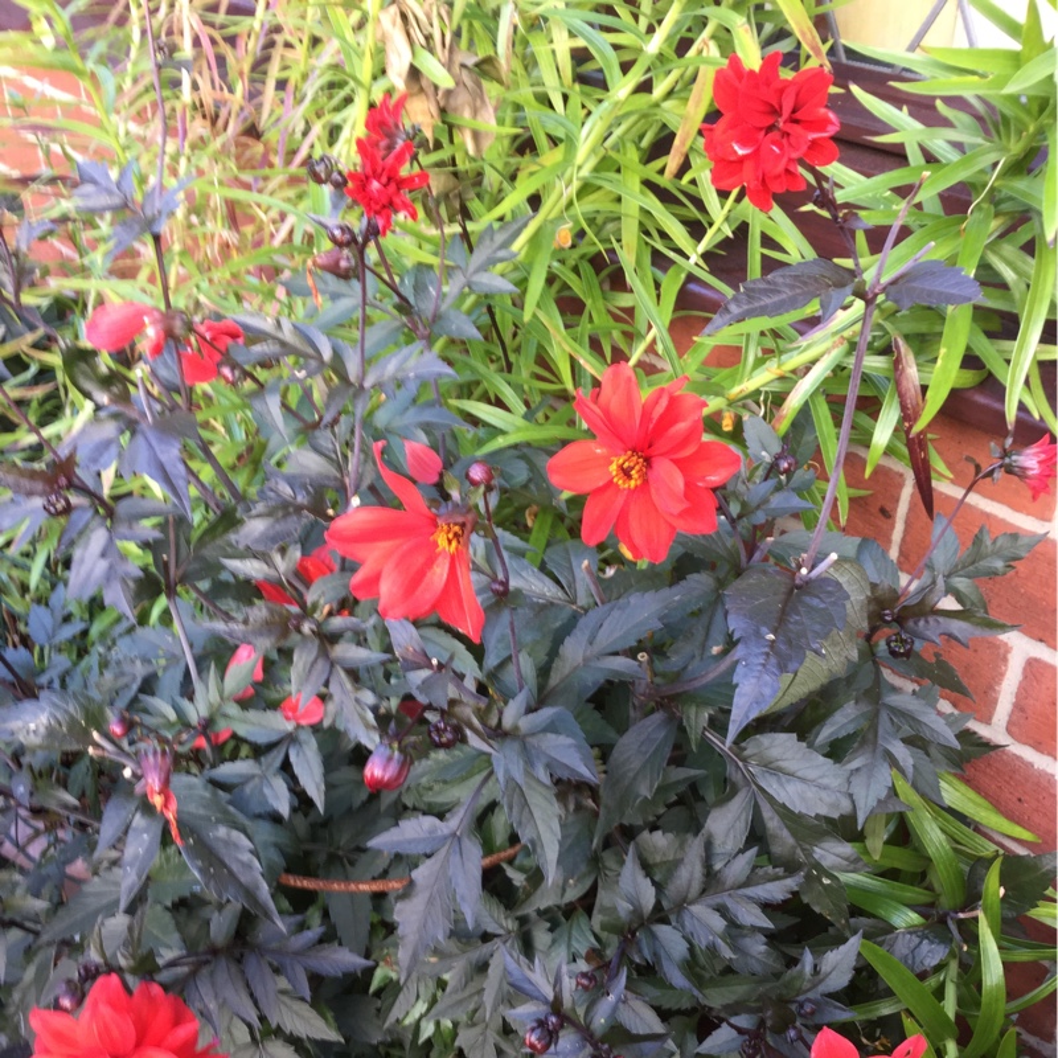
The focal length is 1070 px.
Less than 10 in from the camera: is that where the point at (700,882) is?
nope

Any idea how far the red flower petal @ (119,324) is from the red dahlia flower @ (411,557), in inches?
8.4

How far is the plant stem @ (857,376) from me, looking through this camera, in inches?
21.5

Can you tell if the dark purple serrated leaf @ (776,632) is more than 40 in away from the camera?
nope

Find which of the point at (966,233) and the flower cluster @ (643,464) lies farther from the camera.
point at (966,233)

